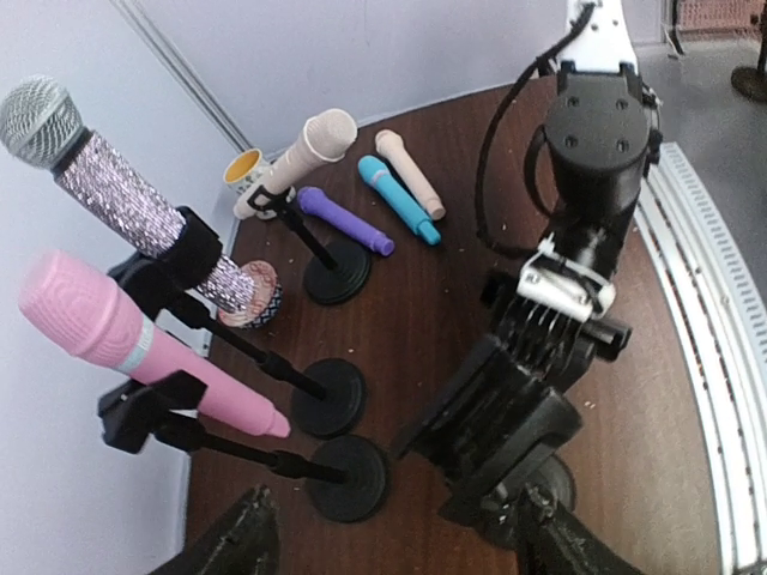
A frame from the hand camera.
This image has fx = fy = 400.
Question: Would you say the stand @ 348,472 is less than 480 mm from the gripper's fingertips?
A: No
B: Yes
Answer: B

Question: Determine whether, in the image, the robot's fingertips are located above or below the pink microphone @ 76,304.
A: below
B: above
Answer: A

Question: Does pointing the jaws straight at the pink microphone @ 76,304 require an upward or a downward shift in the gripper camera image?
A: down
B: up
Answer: B

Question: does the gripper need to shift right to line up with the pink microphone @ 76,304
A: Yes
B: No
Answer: B

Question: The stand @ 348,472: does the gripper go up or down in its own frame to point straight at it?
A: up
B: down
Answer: B

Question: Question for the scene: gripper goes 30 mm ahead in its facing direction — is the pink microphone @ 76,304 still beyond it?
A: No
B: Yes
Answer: B

